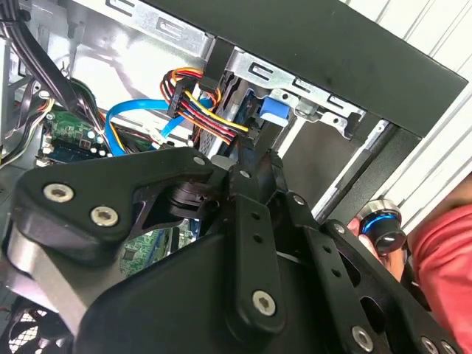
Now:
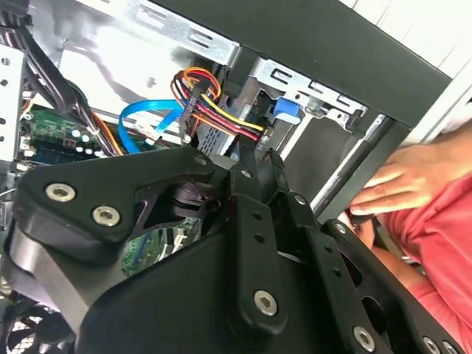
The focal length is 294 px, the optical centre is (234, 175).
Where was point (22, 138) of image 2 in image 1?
[44, 136]
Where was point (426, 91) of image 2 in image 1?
[436, 94]
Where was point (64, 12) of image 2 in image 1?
[78, 17]
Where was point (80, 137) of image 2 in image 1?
[94, 139]
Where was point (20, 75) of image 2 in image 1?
[3, 62]
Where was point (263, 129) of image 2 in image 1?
[248, 130]
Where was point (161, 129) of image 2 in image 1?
[166, 133]
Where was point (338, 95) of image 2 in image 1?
[329, 95]
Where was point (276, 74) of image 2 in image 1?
[254, 68]
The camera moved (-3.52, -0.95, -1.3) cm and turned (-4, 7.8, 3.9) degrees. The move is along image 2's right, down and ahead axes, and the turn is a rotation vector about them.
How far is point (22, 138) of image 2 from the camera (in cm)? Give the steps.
In image 1: (44, 136)
Lens distortion: small
Without the rotation = (44, 136) rotated by (4, -7.8, -3.9) degrees = (-25, 126)
Disparity in x = -25 − 22 = -47 px
Pixels from centre = -25 − 234 = -259 px
Depth = (focal length × move right − pixels from centre × move ahead) / disparity = (294 × (-3.52) − (-259) × (-1.3)) / (-47) = (-1034.88 − 336.7) / (-47) = -1371.58 / (-47) = 29.2 cm
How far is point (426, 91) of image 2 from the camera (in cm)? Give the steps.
In image 1: (436, 94)
Lens distortion: small
Without the rotation = (436, 94) rotated by (4, -7.8, -3.9) degrees = (379, 67)
Disparity in x = 379 − 426 = -47 px
Pixels from centre = 379 − 234 = 145 px
Depth = (focal length × move right − pixels from centre × move ahead) / disparity = (294 × (-3.52) − 145 × (-1.3)) / (-47) = (-1034.88 − (-188.5)) / (-47) = -846.38 / (-47) = 18.0 cm
